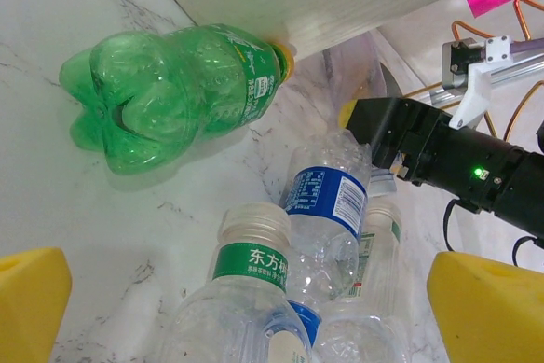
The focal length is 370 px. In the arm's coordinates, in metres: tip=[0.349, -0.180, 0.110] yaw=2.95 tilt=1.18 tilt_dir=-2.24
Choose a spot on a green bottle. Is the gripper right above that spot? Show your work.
Green bottle: at (172, 96)
Where the gripper would land: (77, 289)
Gap right in the picture ≈ -0.003 m
Gap up in the picture ≈ 0.070 m
Picture right, in the arm's axes = (cos(yaw), sin(yaw)) = (cos(2.95), sin(2.95)) = (-0.982, 0.190)
Picture up, in the arm's axes = (-sin(yaw), cos(yaw)) = (-0.190, -0.982)
Move = gap right * picture right + gap up * picture up = -0.003 * (-0.982, 0.190) + 0.070 * (-0.190, -0.982) = (-0.010, -0.069) m
Goal = tip + move = (0.349, -0.180) + (-0.010, -0.069) = (0.339, -0.249) m
Distance to move = sqrt((-0.010)^2 + (-0.069)^2) = 0.070 m
Lined up (within 0.02 m)? 0.070 >= 0.02, so no
